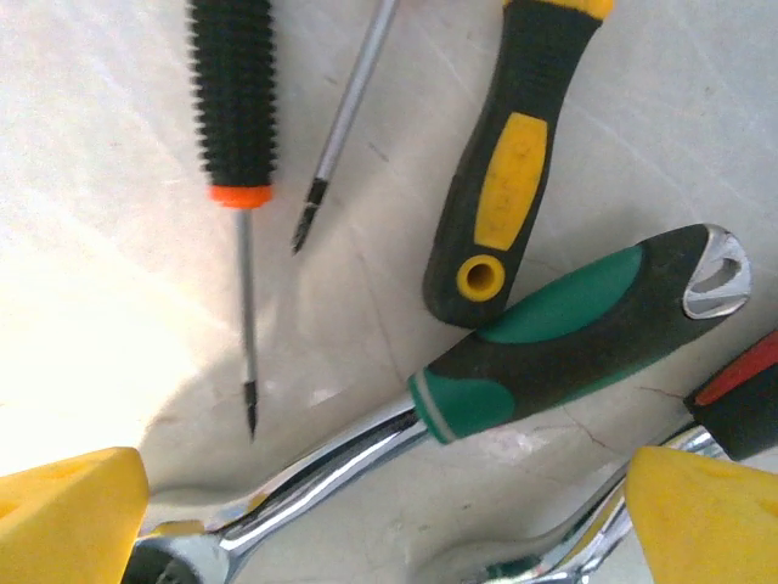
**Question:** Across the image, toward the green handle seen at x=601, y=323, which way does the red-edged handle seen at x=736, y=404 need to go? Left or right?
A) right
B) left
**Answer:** B

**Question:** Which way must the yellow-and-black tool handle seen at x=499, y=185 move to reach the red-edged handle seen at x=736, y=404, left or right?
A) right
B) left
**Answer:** A

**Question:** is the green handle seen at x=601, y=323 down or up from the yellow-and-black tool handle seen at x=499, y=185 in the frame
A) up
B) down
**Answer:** B

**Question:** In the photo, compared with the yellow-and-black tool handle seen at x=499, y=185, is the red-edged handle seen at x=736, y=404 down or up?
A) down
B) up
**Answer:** A

